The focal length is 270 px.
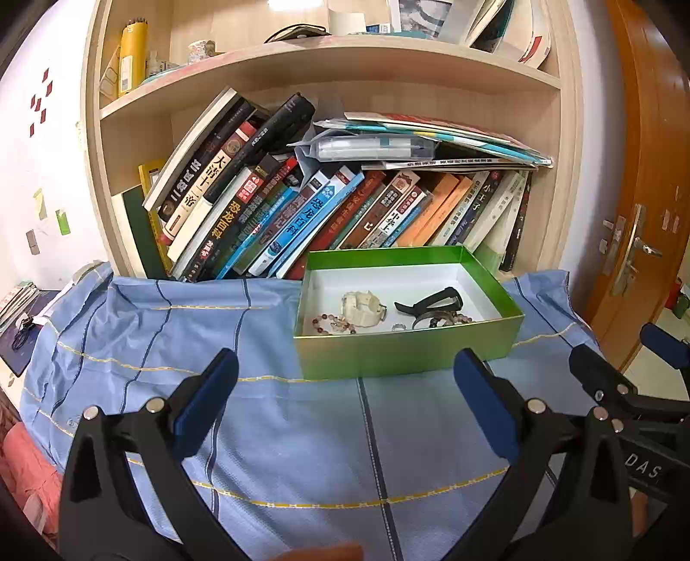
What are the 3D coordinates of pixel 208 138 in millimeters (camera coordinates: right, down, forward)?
(-219, -218, 344)

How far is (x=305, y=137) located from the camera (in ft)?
1.128

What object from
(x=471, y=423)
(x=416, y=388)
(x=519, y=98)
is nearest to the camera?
(x=471, y=423)

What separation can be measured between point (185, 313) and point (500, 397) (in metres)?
0.482

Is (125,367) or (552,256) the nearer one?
(125,367)

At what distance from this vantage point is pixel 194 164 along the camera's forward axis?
1.177ft

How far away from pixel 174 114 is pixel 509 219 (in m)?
0.759

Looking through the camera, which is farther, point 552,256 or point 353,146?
point 552,256

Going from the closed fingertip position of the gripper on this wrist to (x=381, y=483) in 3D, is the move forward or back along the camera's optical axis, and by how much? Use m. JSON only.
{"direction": "forward", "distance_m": 0.057}

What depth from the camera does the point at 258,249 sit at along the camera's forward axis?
451 millimetres

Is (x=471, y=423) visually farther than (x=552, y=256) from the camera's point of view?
No

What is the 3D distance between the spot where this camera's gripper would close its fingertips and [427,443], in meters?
0.185

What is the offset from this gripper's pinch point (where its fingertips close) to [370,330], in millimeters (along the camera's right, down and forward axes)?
(36, 45, 244)

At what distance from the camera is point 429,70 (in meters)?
0.330

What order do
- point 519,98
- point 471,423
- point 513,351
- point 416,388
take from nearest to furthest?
point 471,423
point 416,388
point 513,351
point 519,98

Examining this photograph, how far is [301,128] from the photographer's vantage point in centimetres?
37.9

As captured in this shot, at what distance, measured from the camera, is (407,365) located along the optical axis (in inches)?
11.58

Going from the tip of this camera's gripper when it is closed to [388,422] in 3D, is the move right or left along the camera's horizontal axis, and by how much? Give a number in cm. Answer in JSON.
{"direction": "right", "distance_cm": 4.6}

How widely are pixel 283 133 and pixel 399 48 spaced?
0.215 meters

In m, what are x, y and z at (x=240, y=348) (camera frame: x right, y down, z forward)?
(-0.148, 0.104, 0.345)

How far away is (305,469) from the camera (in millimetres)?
202

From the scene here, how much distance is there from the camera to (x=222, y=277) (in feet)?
1.431

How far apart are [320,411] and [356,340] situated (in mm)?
91

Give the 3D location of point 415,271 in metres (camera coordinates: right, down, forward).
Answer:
(0.125, -0.006, 0.460)

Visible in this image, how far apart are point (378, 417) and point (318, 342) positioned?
0.105 m

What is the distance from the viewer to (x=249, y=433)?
23.2 cm

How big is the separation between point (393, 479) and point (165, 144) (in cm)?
70.9
